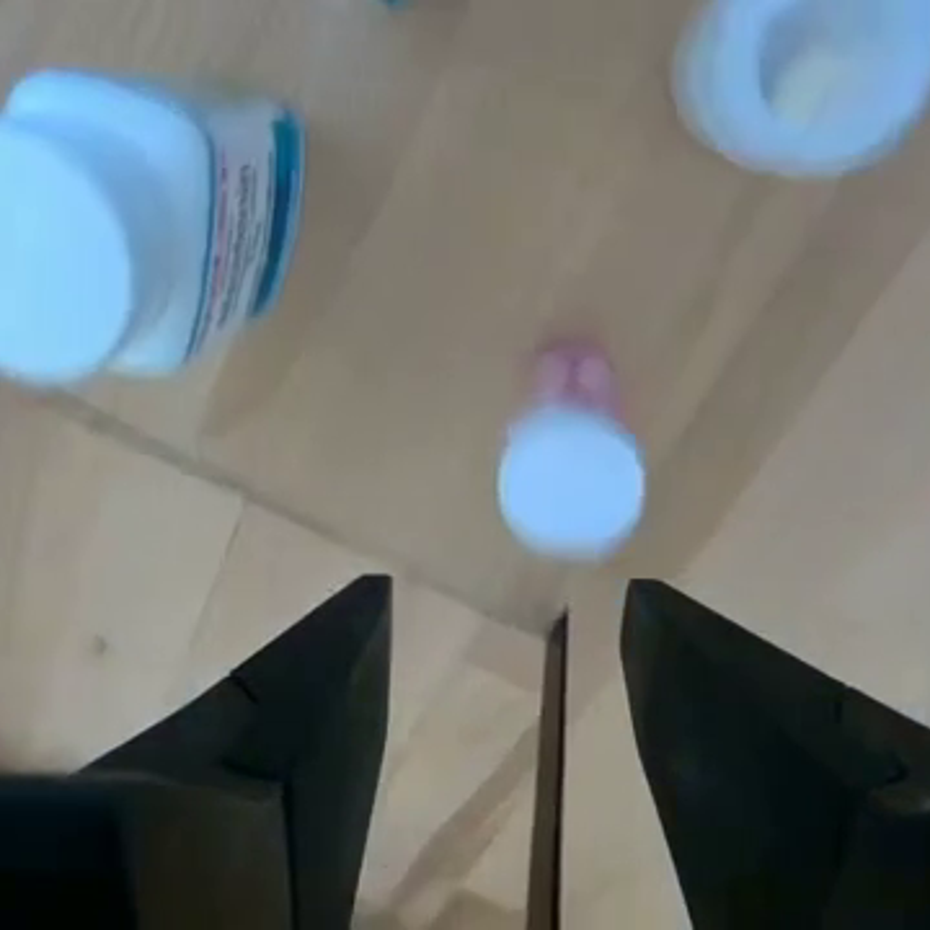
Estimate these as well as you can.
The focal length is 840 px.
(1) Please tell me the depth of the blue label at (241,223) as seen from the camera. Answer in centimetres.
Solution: Around 17 centimetres
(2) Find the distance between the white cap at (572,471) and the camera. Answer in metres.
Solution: Around 0.15 metres
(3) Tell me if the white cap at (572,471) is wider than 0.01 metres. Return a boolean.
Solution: True
